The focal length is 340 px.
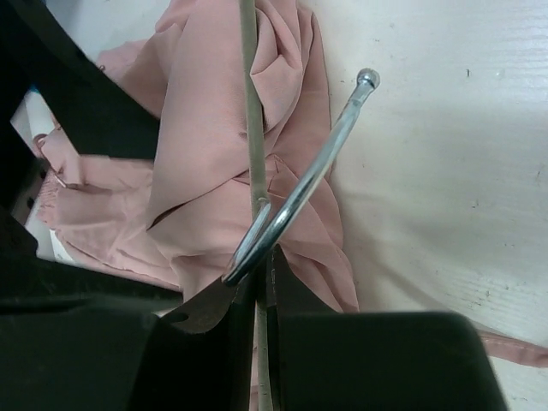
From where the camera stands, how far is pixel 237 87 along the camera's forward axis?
0.536 feet

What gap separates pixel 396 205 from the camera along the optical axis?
0.164m

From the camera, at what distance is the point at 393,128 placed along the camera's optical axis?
0.517 ft

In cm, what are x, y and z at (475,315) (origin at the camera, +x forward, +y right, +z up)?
(14.9, 8.9, -4.8)

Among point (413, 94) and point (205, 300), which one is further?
point (413, 94)

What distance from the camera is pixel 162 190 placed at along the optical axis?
0.576ft

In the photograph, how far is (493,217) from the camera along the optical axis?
13.7 cm

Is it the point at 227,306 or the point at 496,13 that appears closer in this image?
the point at 227,306

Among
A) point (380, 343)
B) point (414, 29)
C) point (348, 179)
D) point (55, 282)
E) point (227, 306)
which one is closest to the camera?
point (380, 343)

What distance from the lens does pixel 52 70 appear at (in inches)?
6.42

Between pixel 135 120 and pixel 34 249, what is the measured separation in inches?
3.37

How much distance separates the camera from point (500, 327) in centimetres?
14.3

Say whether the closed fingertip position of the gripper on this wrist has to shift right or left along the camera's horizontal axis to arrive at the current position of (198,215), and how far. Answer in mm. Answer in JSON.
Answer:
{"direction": "left", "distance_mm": 35}

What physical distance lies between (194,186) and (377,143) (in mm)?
93

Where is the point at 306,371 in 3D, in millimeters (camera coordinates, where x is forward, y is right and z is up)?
(30, 3, -15)

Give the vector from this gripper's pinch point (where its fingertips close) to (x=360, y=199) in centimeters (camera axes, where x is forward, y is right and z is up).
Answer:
(2.7, 5.0, 2.4)

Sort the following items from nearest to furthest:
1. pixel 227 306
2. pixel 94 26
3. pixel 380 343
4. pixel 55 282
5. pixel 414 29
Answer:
pixel 380 343, pixel 227 306, pixel 55 282, pixel 414 29, pixel 94 26

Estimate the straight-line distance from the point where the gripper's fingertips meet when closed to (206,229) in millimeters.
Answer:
40

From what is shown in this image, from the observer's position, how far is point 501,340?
0.471 feet

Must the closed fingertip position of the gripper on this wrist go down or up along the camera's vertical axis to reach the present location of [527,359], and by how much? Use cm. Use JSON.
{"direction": "down", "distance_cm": 4.3}

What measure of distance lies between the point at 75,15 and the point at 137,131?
0.939 feet

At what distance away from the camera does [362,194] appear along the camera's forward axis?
17.5 centimetres

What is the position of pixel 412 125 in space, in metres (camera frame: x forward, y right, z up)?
(0.151, 0.061, 0.037)

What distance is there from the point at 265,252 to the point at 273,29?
0.341 ft

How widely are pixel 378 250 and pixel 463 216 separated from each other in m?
0.046

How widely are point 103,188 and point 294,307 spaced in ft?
0.884

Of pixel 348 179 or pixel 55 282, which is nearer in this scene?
pixel 55 282
